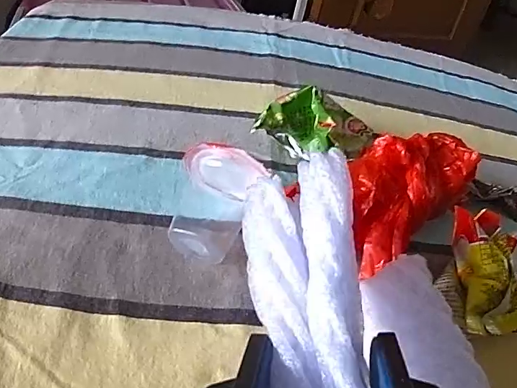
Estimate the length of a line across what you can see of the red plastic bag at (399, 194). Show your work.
Actual size ~ 4.5 cm
Endpoints: (360, 154), (425, 222)
Size in the image = sqrt((425 - 360)**2 + (222 - 154)**2) = 94 px
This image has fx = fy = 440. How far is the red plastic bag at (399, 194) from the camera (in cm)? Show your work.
Distance = focal length * actual size / size in the image = 440 * 4.5 / 94 = 21.1 cm
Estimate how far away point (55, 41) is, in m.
0.31
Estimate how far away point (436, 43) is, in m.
1.54
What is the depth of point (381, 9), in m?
1.29
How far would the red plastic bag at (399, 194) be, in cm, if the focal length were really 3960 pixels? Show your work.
Distance = focal length * actual size / size in the image = 3960 * 4.5 / 94 = 189.6 cm
